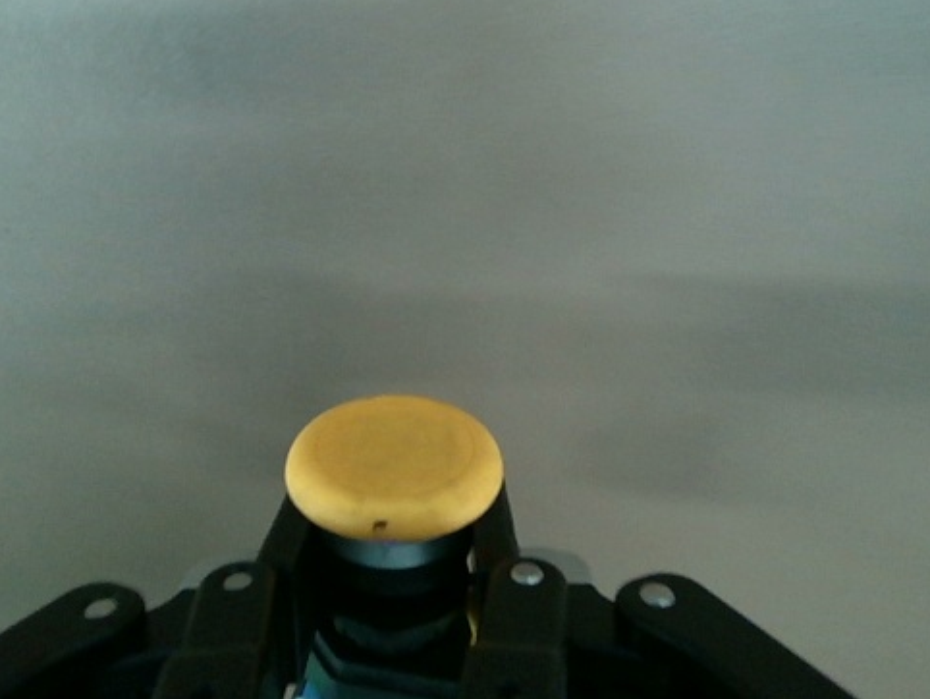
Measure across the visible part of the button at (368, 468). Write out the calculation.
Real size ≈ 4.0 cm
Endpoints: (284, 468), (502, 468)
Size in pixels = 502 − 284 = 218 px
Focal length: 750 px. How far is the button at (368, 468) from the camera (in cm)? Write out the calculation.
Distance from the camera = focal length × real size ÷ size in pixels = 750 × 4.0 ÷ 218 = 13.8 cm
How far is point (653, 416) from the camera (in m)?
0.25
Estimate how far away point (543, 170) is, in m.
0.23
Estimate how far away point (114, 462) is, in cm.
29.3
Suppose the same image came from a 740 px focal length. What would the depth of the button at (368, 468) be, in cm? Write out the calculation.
Distance from the camera = focal length × real size ÷ size in pixels = 740 × 4.0 ÷ 218 = 13.6 cm
